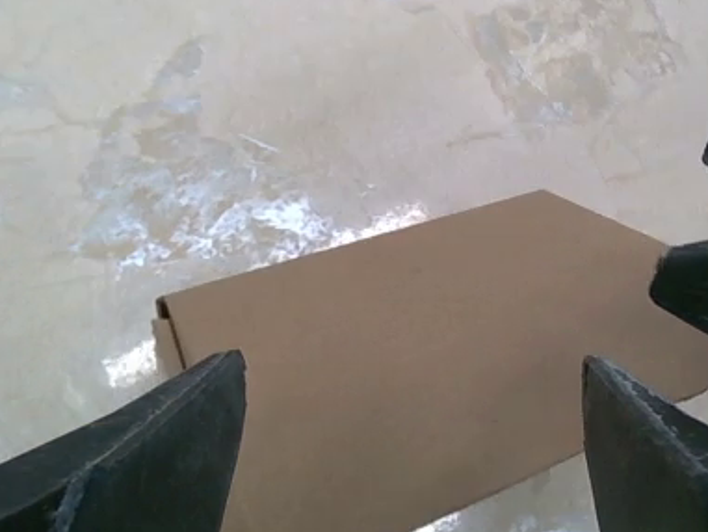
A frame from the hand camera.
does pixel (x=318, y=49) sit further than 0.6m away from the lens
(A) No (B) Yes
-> (A)
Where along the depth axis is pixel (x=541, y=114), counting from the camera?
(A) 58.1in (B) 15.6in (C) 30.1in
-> (B)
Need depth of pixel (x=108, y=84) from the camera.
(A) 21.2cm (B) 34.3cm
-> (B)
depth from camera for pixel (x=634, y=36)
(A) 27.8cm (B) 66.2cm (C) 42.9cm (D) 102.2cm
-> (C)
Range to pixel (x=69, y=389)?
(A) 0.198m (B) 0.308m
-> (B)
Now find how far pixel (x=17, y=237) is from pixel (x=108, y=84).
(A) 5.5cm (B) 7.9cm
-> (B)
